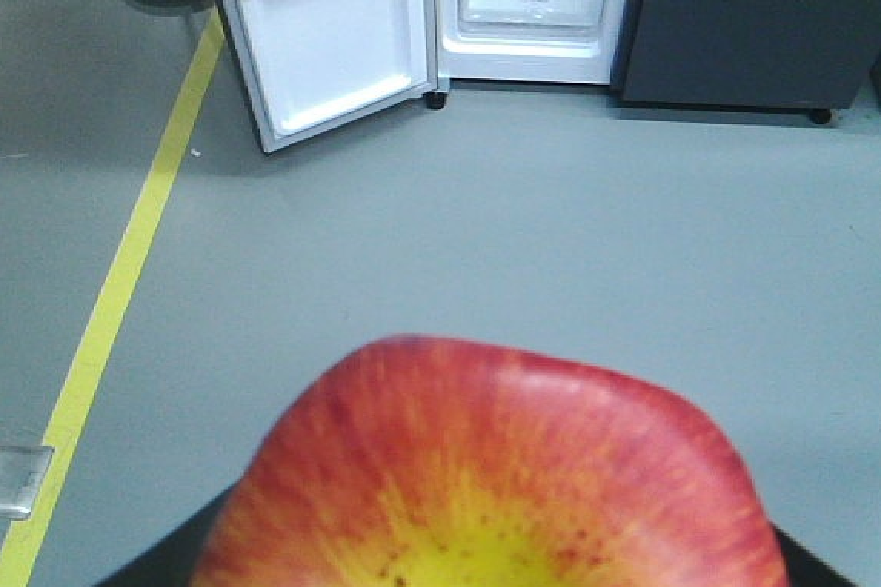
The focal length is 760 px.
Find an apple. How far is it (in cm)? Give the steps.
Location: (502, 541)
Edge pixels: (209, 537), (774, 537)
Size in pixels = 774 − 209 = 565 px
Real size ≈ 6.6 cm
Distance = focal length × real size ÷ size in pixels = 760 × 6.6 ÷ 565 = 8.9 cm
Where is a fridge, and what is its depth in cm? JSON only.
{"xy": [323, 62], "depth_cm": 138.3}
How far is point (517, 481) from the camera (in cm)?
8.6
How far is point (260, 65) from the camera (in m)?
1.30
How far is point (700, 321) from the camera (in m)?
1.32
